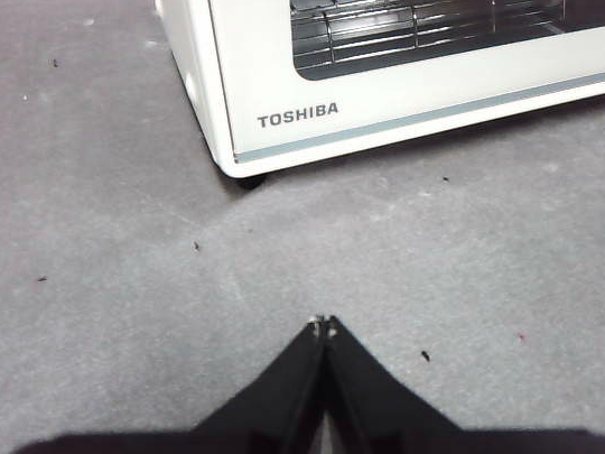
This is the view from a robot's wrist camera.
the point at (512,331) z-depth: 0.212 m
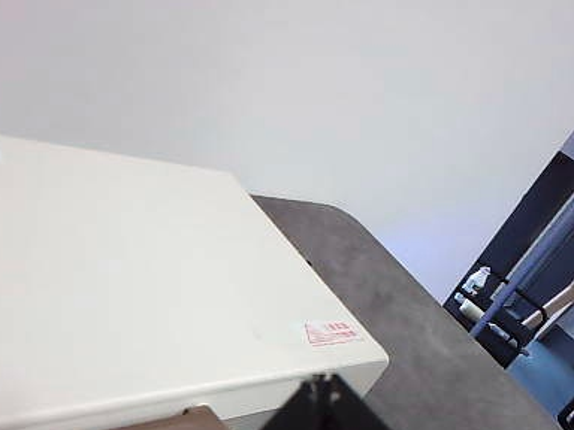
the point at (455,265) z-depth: 1.520 m
